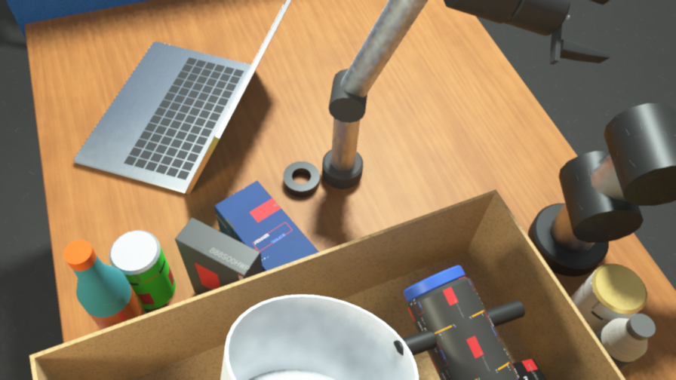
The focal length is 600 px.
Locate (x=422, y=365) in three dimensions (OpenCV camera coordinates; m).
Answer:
(0.118, 0.246, 0.834)

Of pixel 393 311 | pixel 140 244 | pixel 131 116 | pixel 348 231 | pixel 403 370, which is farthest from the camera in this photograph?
pixel 131 116

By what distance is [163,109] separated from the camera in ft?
3.475

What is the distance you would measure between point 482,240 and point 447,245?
0.051 metres

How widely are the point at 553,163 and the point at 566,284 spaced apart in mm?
235

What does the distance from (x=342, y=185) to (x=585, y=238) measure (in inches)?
14.90

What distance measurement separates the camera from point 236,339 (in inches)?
25.12

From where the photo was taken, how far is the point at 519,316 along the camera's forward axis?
0.716 meters

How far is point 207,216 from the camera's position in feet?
3.139

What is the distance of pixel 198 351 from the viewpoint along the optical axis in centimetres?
82.2

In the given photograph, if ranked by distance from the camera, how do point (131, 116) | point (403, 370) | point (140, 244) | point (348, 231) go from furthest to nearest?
point (131, 116)
point (348, 231)
point (140, 244)
point (403, 370)

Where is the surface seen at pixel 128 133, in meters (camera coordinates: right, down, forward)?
(-0.362, -0.098, 1.028)

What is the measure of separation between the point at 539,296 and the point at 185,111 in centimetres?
66.5

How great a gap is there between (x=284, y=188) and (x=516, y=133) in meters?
0.435

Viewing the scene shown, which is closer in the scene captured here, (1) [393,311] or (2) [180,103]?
(1) [393,311]

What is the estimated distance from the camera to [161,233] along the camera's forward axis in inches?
36.82

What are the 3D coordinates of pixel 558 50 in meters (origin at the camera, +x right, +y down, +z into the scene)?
(0.250, -0.158, 0.674)

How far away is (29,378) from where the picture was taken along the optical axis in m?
1.558

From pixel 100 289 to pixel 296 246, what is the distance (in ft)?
0.892

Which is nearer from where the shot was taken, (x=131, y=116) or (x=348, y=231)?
(x=348, y=231)

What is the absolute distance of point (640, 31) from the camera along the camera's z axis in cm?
244.2

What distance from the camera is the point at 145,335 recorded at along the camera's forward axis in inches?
28.26
